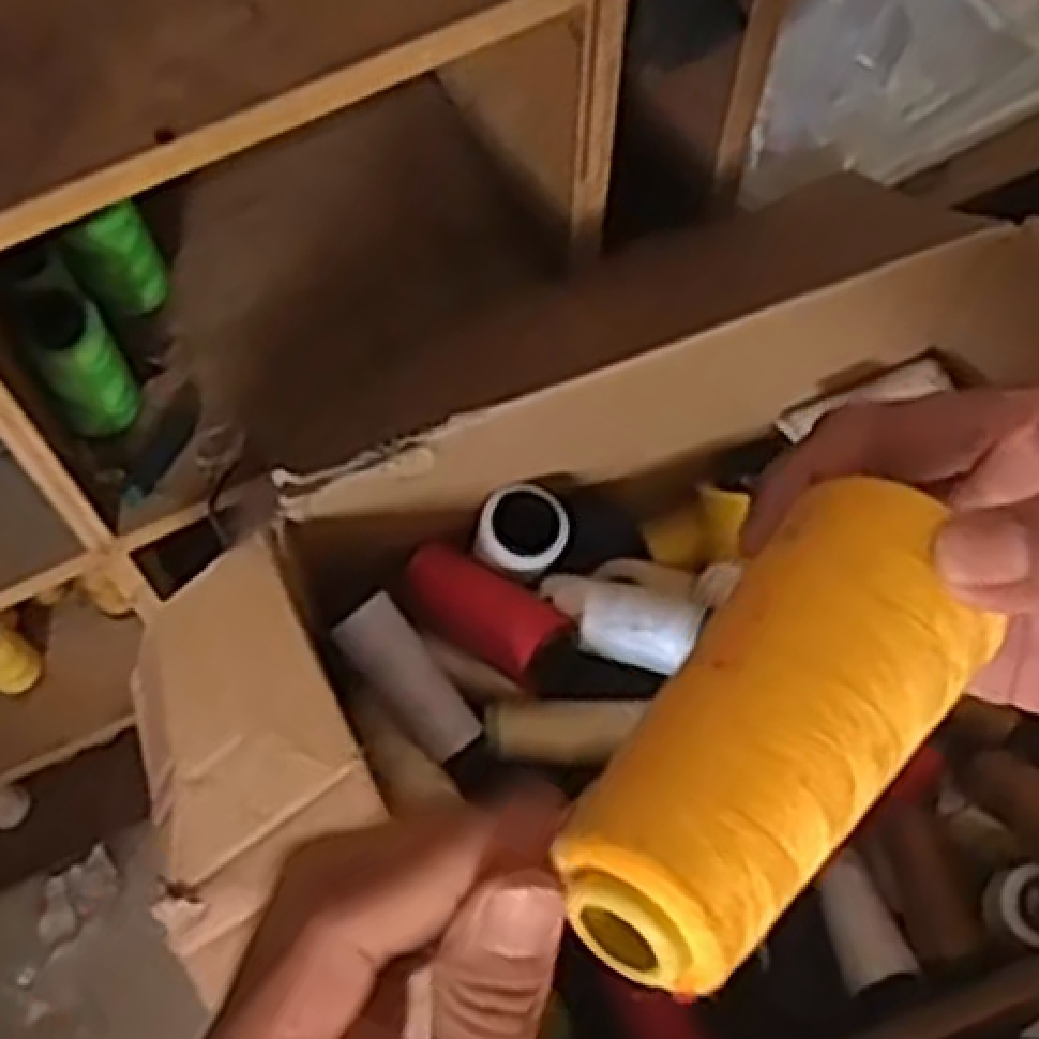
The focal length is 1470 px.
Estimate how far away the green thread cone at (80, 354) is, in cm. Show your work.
Endpoints: (36, 288), (121, 435)
True span ≈ 9.8 cm
Apparent span = √((121 - 36)² + (435 - 288)²) = 170 px
Distance = focal length × true span / apparent span = 1470 × 9.8 / 170 = 84.7 cm
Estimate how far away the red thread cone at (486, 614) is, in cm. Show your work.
Endpoints: (406, 563), (548, 649)
True span ≈ 9.8 cm
Apparent span = √((548 - 406)² + (649 - 563)²) = 166 px
Distance = focal length × true span / apparent span = 1470 × 9.8 / 166 = 86.8 cm
